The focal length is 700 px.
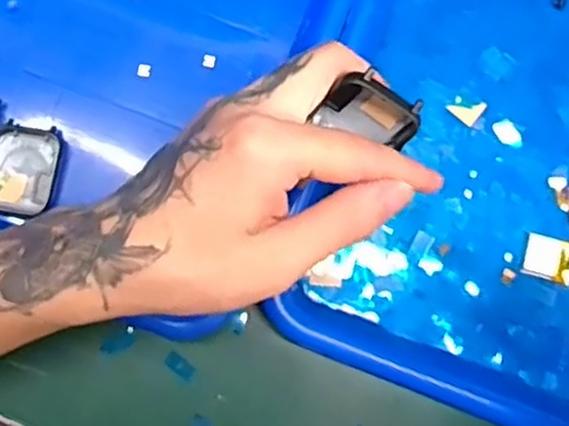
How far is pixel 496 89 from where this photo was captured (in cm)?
35.9

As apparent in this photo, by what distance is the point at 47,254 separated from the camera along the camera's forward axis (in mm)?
261

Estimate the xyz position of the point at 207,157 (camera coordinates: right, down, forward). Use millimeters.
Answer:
(-28, -20, 246)

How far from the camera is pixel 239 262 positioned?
0.832 ft

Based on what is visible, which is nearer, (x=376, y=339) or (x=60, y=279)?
(x=60, y=279)

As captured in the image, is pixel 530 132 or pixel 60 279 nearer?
pixel 60 279

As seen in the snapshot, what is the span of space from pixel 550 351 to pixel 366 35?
0.172 metres

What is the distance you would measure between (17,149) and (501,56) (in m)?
0.251

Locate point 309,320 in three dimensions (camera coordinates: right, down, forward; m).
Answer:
(0.011, 0.048, 0.334)

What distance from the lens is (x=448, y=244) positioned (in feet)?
1.147

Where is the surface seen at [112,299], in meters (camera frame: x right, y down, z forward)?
(-0.064, 0.031, 0.258)

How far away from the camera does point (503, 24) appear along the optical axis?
365mm

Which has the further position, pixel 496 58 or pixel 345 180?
pixel 496 58

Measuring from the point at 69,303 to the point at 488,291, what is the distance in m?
0.199

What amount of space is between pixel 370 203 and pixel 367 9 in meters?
0.121

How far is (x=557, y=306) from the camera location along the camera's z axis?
1.157 ft

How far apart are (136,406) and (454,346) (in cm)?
15.3

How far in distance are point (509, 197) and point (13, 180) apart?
0.245m

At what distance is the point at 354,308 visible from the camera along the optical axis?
34.6cm

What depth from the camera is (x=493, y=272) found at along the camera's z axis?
1.155ft

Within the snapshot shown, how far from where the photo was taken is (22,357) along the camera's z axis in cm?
33.9
